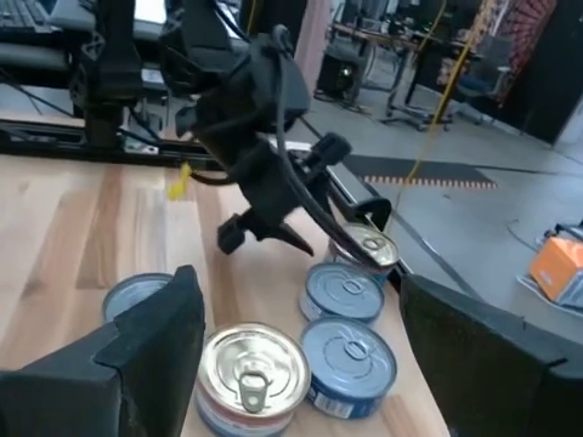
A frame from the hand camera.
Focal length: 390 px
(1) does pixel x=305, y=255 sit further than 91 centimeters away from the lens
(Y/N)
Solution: N
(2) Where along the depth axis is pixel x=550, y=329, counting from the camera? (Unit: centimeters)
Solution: Around 197.7 centimeters.
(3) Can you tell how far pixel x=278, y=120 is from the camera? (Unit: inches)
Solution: About 13.6 inches from the camera.
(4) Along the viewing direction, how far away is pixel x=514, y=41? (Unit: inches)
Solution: Its depth is about 218.7 inches.
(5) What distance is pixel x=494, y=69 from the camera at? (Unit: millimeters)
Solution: 5456 millimeters.
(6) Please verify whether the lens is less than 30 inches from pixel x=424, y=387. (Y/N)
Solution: Y
